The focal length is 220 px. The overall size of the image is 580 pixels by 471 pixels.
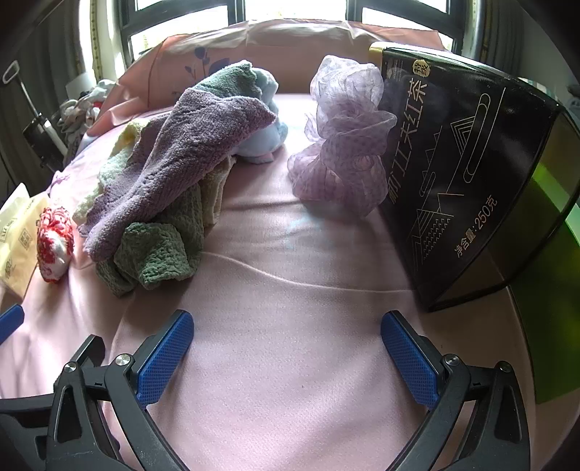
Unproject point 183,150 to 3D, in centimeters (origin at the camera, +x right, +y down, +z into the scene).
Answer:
(-5.6, -5.3, 10.3)

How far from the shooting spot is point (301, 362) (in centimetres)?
9.4

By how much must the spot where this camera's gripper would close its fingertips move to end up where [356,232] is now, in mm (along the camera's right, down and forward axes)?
(45, -47, 15)

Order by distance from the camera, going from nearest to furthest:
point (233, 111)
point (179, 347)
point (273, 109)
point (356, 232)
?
point (179, 347)
point (233, 111)
point (356, 232)
point (273, 109)

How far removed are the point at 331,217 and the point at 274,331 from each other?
0.087 m

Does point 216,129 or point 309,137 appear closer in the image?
point 216,129

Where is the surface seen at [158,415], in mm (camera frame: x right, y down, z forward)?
(-64, 82, 72)

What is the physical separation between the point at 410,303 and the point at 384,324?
0.024 meters

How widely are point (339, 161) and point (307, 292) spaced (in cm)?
7.3

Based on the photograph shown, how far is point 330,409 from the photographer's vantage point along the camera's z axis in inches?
3.11

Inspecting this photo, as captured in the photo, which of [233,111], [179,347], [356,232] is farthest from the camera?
[356,232]

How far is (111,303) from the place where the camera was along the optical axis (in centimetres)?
11.2

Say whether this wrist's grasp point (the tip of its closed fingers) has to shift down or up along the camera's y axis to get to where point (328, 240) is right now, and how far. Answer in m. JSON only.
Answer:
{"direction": "up", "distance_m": 0.041}

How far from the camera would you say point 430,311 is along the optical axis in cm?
10.5

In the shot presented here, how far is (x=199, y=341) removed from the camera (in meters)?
0.101

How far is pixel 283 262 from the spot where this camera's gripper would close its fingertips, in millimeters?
28

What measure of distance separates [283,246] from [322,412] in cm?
9.6

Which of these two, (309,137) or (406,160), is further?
(309,137)

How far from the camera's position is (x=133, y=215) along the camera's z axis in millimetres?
97

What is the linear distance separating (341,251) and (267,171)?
10.3cm

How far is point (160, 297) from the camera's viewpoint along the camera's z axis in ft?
0.380

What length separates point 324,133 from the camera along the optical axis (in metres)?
0.116

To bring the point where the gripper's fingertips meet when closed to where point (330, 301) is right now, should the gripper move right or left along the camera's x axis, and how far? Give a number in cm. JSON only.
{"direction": "right", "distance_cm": 2.1}

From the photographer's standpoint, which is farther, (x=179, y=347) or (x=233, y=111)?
(x=233, y=111)

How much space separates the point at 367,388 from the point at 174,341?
91 mm

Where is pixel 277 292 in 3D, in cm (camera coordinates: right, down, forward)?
(-0.6, 2.4, 11.9)

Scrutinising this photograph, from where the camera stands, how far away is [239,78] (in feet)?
0.433
